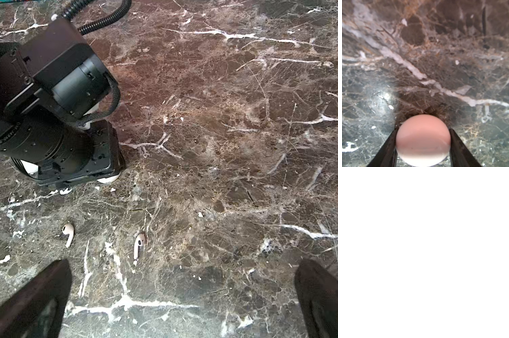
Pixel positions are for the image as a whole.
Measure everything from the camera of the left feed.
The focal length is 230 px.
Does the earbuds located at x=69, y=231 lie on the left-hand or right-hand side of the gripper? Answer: Left
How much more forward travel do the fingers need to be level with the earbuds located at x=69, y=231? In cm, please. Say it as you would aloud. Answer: Twenty centimetres
